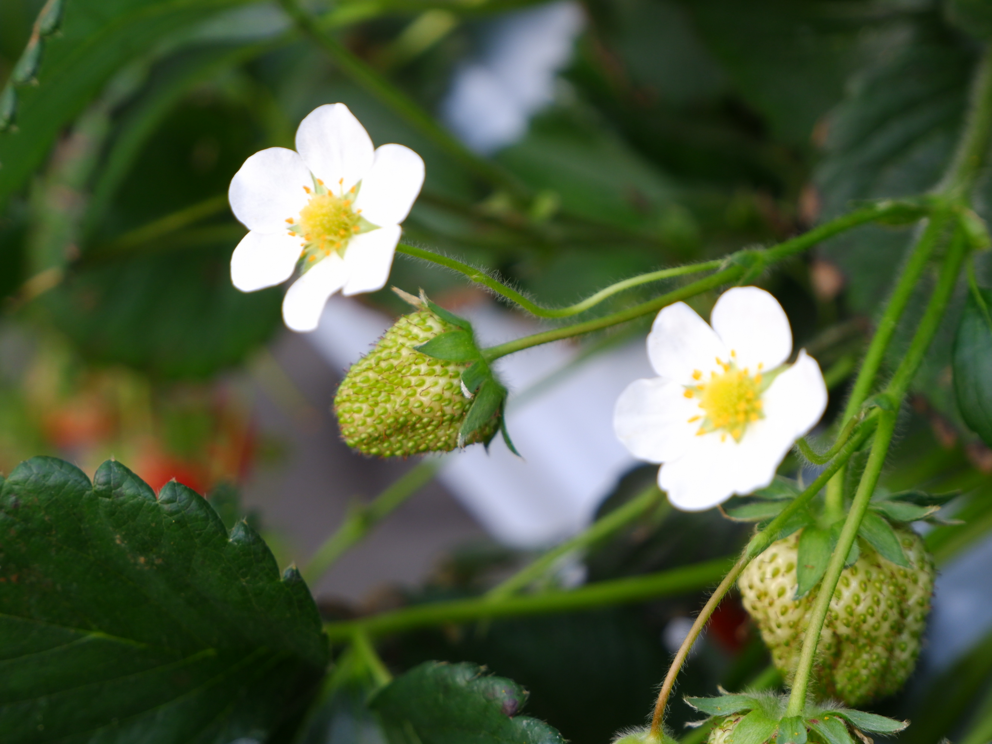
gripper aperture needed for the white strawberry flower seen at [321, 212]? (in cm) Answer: The white strawberry flower seen at [321, 212]: about 2.4cm.
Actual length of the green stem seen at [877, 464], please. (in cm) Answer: It's 6.2cm long.
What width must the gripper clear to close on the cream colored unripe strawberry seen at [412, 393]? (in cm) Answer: Around 1.6cm, I'd say.
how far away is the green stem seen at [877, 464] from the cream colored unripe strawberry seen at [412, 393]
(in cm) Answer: My estimate is 5.7cm.
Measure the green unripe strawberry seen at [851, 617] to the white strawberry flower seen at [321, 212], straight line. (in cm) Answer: They're about 8.5cm apart.
